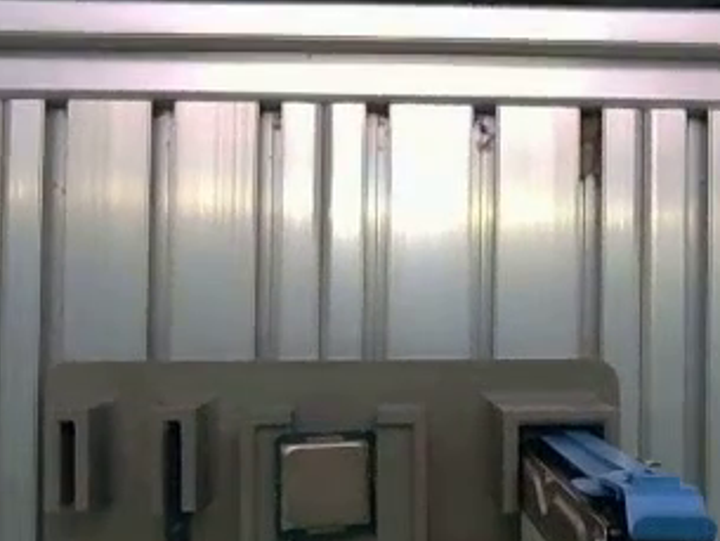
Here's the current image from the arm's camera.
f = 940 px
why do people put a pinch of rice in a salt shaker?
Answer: The rice soaks up moisture so the salt doesn't clump.
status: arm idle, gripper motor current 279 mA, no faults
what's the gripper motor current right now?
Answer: 279 mA
Straight-line distance, the surface at [683, 291] to the chip @ [326, 483]?
Answer: 14.9cm
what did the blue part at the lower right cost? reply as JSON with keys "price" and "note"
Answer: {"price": null, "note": "can't tell the price from a photo"}
What's the camera depth reading for the surface at [452, 528]?
Answer: 33.1cm
The surface at [305, 329] is how far from the camera?
Answer: 34.8cm
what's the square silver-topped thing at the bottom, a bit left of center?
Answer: A computer processor (CPU)
How far from the camera would you say the surface at [140, 86] is?
Answer: 35.4cm
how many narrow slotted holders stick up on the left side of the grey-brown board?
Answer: Two
